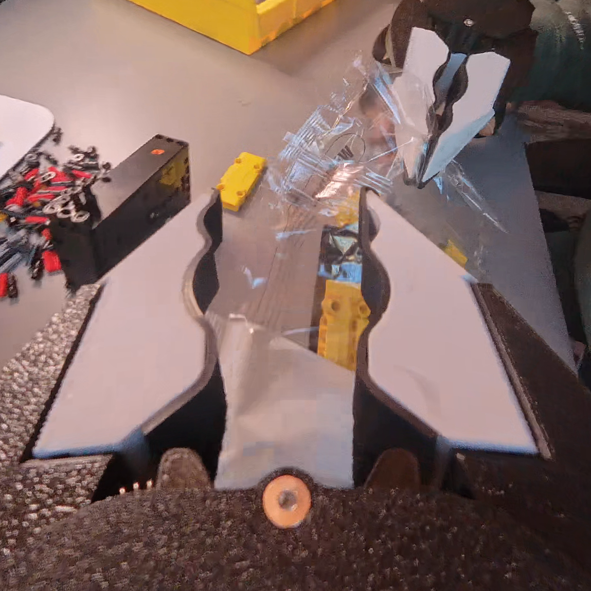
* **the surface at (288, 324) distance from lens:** 27 cm.
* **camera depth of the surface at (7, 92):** 36 cm.
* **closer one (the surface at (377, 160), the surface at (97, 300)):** The surface at (97, 300).
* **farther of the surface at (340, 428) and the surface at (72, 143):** The surface at (72, 143).
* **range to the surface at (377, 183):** 30 cm.
